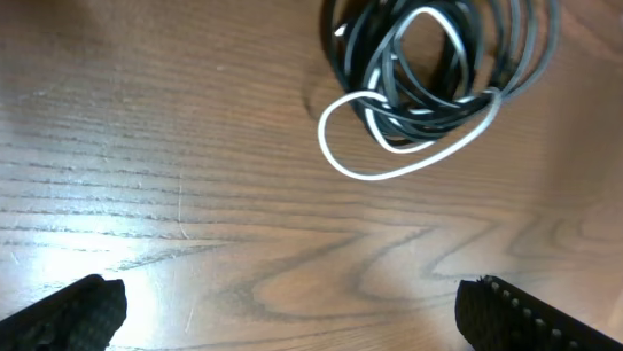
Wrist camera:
Looking at this photo, is the point at (240, 162) or the point at (570, 216) farther from where the picture was taken?
The point at (570, 216)
how about the point at (592, 51), is it farther than 200 mm from the camera
Yes
From where the camera sits, does the point at (202, 312) lie nearer than the point at (272, 313)?
Yes
Quick sanity check: the point at (51, 273) more than 300 mm out from the camera?
No
What is the Euclidean distance between the point at (202, 312) and the point at (272, 313)?
Roughly 53 mm
